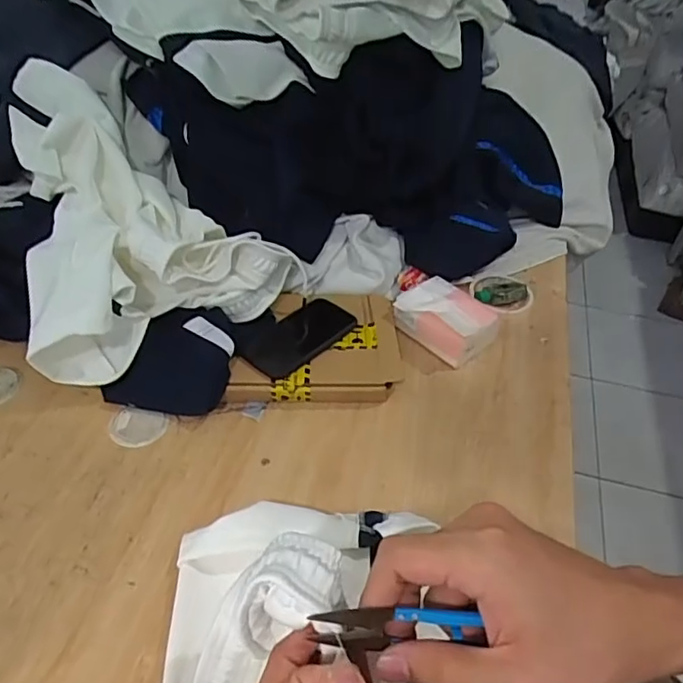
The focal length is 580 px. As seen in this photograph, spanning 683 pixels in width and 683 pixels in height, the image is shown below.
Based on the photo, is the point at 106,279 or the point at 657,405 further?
the point at 657,405

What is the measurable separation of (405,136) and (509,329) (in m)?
0.307

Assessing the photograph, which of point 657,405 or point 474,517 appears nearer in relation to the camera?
point 474,517

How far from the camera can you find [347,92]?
2.351ft

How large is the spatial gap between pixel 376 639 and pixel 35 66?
832 millimetres

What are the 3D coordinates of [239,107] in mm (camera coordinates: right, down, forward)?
(-137, -312, 768)

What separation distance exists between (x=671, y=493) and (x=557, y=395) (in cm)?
115.4

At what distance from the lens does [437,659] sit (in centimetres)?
27.5

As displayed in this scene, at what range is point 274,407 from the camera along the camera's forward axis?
2.333 ft

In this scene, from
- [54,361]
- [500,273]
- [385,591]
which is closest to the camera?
[385,591]

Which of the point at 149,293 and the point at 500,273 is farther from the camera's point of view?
the point at 500,273

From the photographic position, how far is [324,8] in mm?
661

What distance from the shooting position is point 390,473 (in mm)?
658

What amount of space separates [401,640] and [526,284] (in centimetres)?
70.7

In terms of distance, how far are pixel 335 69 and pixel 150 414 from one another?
1.571 ft

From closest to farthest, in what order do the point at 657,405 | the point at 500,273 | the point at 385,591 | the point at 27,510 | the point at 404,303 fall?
the point at 385,591 → the point at 27,510 → the point at 404,303 → the point at 500,273 → the point at 657,405

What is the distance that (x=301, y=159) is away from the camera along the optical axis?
791 millimetres

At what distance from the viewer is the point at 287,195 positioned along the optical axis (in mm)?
851

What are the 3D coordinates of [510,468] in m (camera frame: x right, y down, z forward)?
(0.197, 0.147, 0.669)

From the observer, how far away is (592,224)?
1.058m

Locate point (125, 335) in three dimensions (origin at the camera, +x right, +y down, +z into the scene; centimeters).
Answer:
(-26.5, -0.7, 70.6)

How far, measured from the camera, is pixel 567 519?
0.605m

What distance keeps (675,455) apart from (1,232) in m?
1.813
